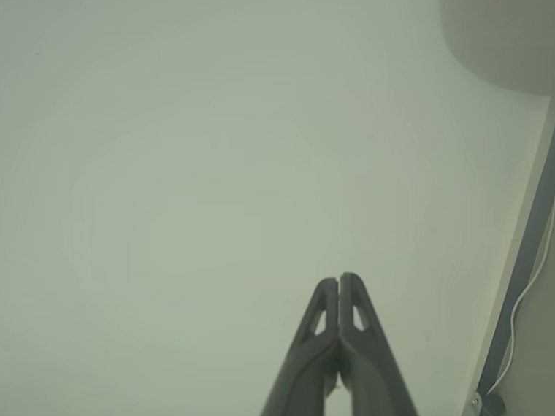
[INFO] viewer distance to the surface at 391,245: 71.8 cm
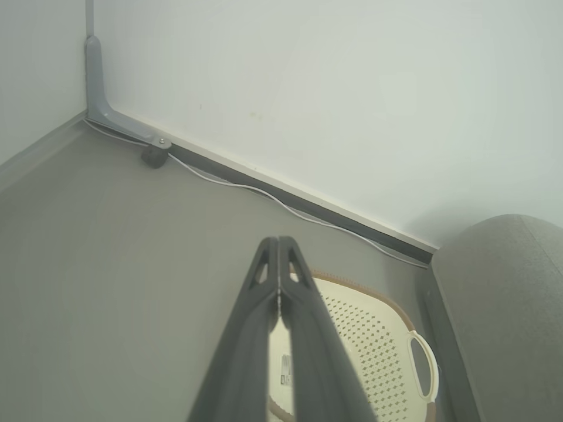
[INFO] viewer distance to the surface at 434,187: 76.1 cm
